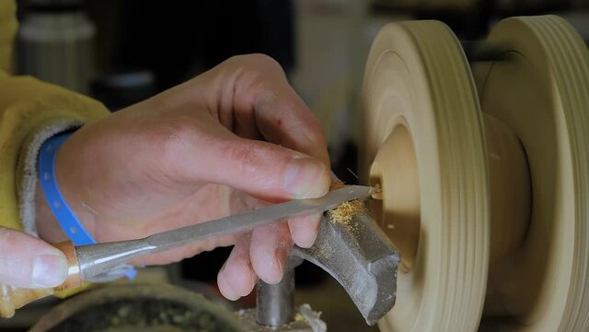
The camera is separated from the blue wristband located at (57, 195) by 0.55 metres.
